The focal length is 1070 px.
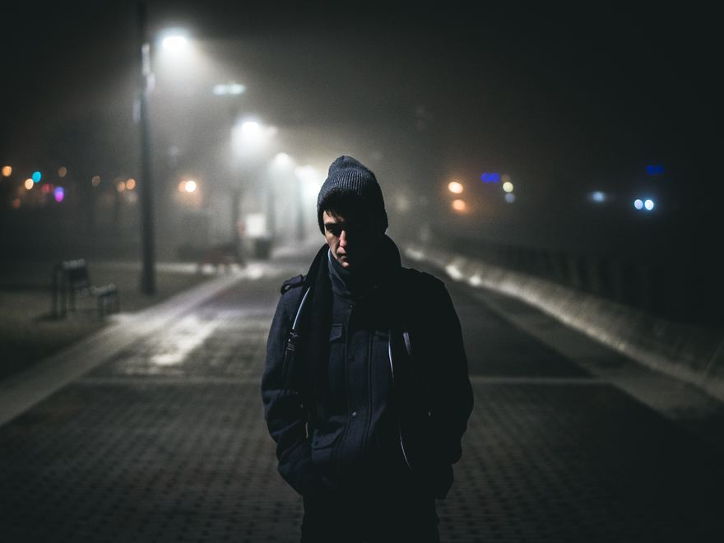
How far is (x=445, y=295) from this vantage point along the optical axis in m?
3.69

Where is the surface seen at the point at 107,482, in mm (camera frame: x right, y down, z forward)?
(-1843, 1527, 7730)

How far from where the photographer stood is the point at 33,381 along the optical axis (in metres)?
12.3

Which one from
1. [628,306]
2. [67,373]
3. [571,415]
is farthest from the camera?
[628,306]

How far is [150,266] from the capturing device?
25825 mm

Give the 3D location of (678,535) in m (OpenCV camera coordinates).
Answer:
(1.88, 1.57, 6.38)

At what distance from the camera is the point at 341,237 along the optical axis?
12.0 feet

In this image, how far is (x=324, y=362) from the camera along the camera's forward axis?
11.9ft

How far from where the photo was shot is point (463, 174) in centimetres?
6454

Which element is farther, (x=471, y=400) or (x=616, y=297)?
(x=616, y=297)

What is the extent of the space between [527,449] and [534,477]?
100 centimetres

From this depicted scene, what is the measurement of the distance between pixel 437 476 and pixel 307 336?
2.12 ft

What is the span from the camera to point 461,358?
366 cm

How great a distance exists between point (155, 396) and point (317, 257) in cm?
816

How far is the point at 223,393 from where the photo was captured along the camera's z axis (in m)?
11.7

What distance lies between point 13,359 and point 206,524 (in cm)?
837

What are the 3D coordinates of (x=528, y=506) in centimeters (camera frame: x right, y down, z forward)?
(110, 155, 708)

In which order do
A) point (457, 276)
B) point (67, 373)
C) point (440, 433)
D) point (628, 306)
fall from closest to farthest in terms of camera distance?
1. point (440, 433)
2. point (67, 373)
3. point (628, 306)
4. point (457, 276)

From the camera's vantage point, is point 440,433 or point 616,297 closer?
point 440,433

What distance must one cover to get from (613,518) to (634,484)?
38.4 inches

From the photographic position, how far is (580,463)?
8356 millimetres

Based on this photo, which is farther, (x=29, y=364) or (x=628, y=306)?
(x=628, y=306)

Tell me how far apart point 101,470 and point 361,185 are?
519cm
